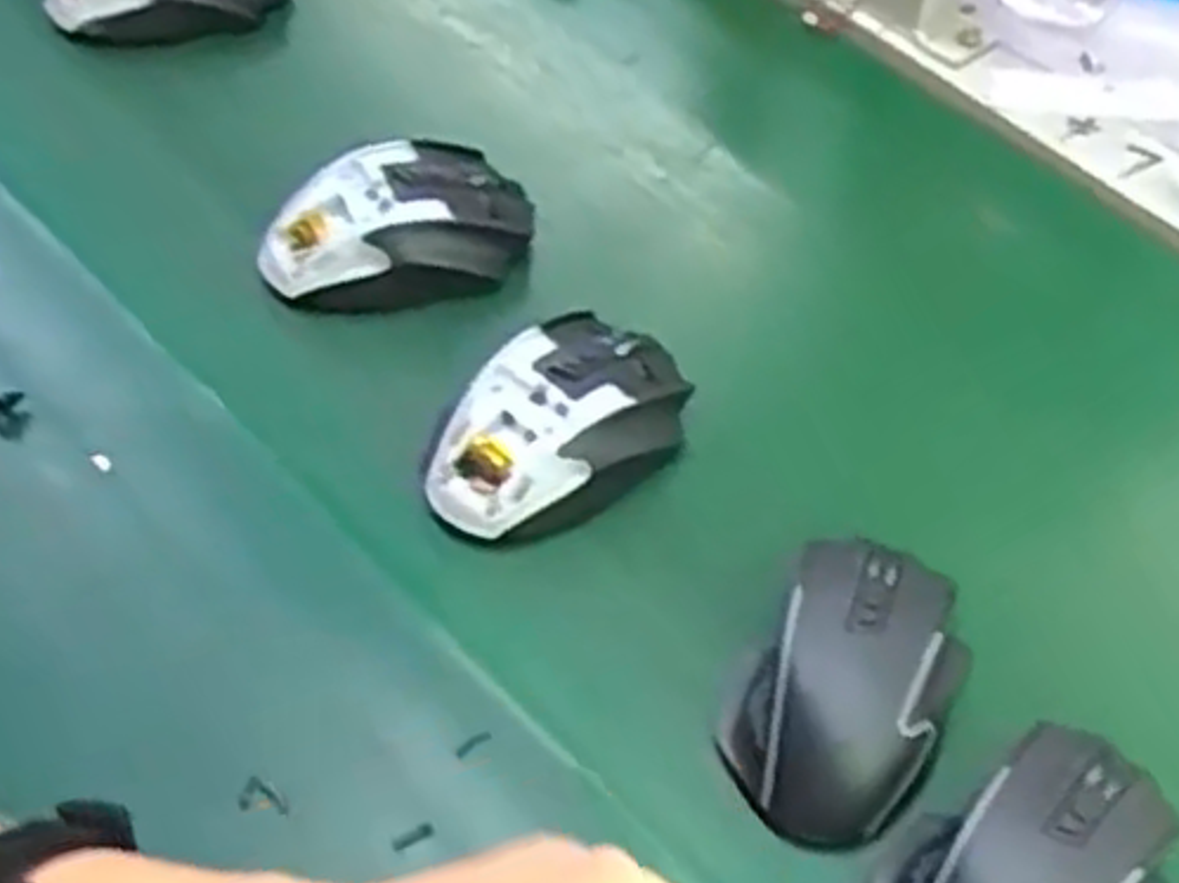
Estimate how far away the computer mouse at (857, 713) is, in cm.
51.0
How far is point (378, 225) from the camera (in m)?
0.611
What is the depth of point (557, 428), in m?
0.547
